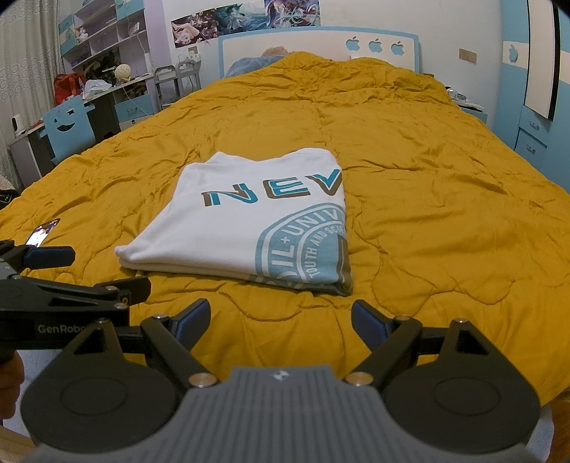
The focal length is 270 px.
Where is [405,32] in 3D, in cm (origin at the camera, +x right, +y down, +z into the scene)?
(91.4, -156.8, 139.0)

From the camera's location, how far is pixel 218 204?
1.061 ft

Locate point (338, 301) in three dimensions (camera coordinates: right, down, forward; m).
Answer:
(0.050, 0.054, 0.232)

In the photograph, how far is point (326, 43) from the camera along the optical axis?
1.582 metres

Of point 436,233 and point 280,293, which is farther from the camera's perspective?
point 436,233

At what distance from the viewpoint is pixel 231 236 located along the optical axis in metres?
0.268

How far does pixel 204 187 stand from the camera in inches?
15.46

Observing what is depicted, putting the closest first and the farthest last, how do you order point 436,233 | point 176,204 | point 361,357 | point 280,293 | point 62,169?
point 361,357, point 280,293, point 436,233, point 176,204, point 62,169

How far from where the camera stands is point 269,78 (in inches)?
52.16

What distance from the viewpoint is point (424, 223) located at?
30.7cm

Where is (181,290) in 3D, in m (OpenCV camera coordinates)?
(-0.099, 0.048, 0.243)

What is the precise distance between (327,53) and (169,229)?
6.499 feet

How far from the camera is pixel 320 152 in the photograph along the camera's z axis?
45.8cm

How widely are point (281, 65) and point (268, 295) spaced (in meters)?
1.617

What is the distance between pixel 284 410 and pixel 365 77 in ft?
5.280

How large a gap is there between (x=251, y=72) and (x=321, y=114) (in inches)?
34.59

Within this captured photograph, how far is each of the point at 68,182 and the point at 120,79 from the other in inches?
67.55

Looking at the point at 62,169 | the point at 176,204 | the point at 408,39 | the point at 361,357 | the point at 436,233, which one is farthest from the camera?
the point at 408,39

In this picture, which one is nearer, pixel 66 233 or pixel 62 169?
pixel 66 233

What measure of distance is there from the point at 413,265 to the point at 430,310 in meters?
0.057

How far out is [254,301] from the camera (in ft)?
0.763

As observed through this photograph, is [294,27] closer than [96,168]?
No

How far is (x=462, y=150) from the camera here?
0.539 metres
